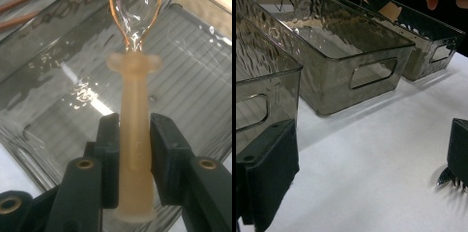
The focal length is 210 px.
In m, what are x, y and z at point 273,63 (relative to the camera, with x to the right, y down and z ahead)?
(-0.081, -0.054, 0.216)

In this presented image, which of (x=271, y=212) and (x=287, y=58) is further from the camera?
(x=287, y=58)

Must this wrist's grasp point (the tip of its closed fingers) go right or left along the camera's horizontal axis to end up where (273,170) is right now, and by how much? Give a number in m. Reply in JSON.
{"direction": "left", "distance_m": 0.040}

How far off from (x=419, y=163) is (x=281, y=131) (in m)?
0.180

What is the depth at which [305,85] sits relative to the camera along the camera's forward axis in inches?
9.73

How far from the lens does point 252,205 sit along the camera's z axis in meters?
0.067

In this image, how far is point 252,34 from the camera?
231mm

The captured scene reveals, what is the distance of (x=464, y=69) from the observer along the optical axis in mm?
470

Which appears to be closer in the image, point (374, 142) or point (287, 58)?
point (287, 58)

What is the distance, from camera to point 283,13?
1.356ft

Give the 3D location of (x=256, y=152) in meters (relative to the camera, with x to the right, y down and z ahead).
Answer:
(-0.031, 0.012, 0.070)

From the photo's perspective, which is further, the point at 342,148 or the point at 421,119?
the point at 421,119

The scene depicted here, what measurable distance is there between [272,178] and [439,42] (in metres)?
0.345

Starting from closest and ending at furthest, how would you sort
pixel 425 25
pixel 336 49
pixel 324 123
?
pixel 324 123
pixel 336 49
pixel 425 25

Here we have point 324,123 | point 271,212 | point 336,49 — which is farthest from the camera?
point 336,49

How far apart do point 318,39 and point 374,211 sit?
34.9cm

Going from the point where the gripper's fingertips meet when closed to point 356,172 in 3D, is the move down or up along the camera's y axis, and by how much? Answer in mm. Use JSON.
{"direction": "down", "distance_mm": 47}

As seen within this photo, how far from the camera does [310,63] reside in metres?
0.223

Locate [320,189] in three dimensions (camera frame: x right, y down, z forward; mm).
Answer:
(-27, 64, 181)

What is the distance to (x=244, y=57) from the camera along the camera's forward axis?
0.889 ft

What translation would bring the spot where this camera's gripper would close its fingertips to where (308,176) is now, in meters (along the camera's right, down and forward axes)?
(-0.050, 0.046, 0.075)

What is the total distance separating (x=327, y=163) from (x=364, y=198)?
48mm

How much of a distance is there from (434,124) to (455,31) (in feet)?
0.758

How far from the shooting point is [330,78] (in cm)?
21.7

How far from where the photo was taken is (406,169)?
217mm

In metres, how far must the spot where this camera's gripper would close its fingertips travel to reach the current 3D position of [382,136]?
0.137
